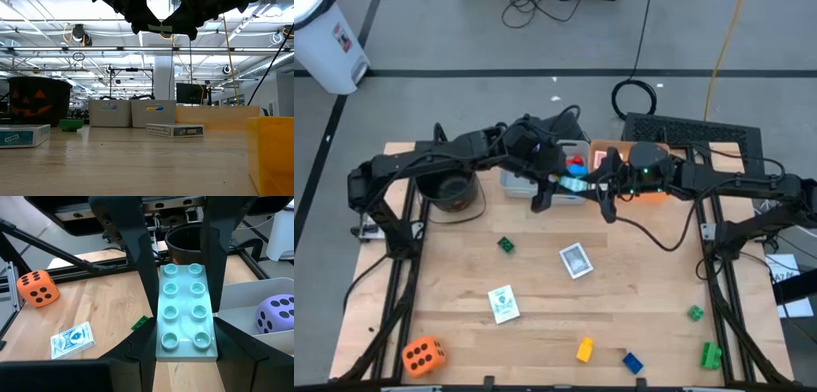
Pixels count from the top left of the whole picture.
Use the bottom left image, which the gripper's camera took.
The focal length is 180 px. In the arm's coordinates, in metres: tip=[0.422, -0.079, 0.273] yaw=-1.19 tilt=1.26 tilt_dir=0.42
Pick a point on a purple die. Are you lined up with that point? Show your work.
Purple die: pixel (285, 313)
Spot straight below the gripper: (184, 324)
Error right in the picture ≈ 0.190 m
Error up in the picture ≈ 0.160 m
Picture right, in the arm's axes = (cos(yaw), sin(yaw)) = (cos(-1.19), sin(-1.19)) = (0.372, -0.928)
Picture up, in the arm's axes = (-sin(yaw), cos(yaw)) = (0.928, 0.372)
Move = error right · picture right + error up · picture up = 0.190 · (0.372, -0.928) + 0.160 · (0.928, 0.372) = (0.219, -0.117) m
Goal = tip + move = (0.422, -0.079) + (0.219, -0.117) = (0.641, -0.196) m
Length of the move = √(0.219² + (-0.117)²) = 0.248 m
Lined up (within 0.02 m)? 0.248 ≥ 0.02, so no
